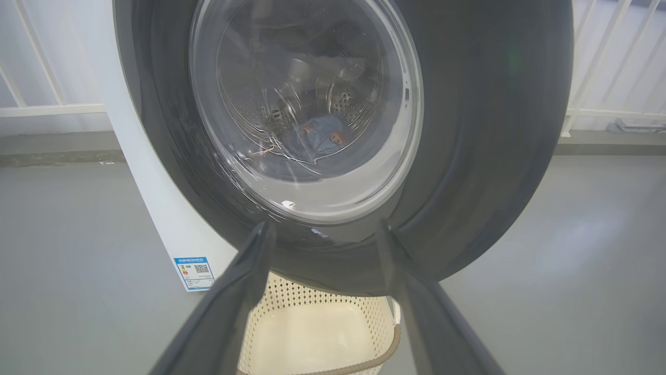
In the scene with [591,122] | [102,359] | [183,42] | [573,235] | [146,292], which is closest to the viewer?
[183,42]

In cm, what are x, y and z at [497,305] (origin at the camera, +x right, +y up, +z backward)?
(38.0, -28.6, -57.0)

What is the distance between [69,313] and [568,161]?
6.559 feet

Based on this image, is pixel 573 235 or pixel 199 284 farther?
pixel 573 235

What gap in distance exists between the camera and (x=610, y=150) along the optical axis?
1296 millimetres

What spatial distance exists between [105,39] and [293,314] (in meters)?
0.568

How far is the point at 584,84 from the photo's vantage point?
1191mm

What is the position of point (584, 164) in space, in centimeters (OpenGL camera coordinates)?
(127.6, 8.9, -122.7)

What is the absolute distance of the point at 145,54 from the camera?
28.7cm

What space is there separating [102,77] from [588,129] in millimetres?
2026

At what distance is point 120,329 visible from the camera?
1.623 feet

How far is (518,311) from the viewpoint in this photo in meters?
0.556

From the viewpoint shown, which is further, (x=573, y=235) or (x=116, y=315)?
(x=573, y=235)

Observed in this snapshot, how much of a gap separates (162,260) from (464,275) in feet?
2.567

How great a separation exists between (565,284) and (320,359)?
640mm

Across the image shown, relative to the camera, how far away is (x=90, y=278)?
588 mm

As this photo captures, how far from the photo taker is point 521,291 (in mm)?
602

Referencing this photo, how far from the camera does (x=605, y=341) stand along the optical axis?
0.490 metres

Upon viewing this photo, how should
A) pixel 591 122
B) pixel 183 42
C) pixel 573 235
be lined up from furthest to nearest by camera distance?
pixel 591 122 > pixel 573 235 > pixel 183 42

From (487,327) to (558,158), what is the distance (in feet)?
4.011

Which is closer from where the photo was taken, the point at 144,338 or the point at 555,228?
the point at 144,338

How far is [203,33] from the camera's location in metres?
0.320

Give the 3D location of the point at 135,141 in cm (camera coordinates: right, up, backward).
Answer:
(-29.9, 6.0, -37.3)
